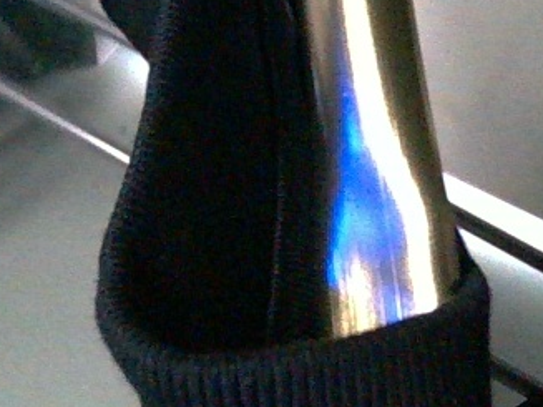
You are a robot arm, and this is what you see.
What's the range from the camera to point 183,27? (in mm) 82mm or so.
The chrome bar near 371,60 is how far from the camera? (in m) Estimated at 0.08m.
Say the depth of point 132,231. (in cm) Its depth is about 7cm.
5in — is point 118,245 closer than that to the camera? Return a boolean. true
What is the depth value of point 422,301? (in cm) Somewhere near 8cm.
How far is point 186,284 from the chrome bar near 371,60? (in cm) That's roughly 4cm.
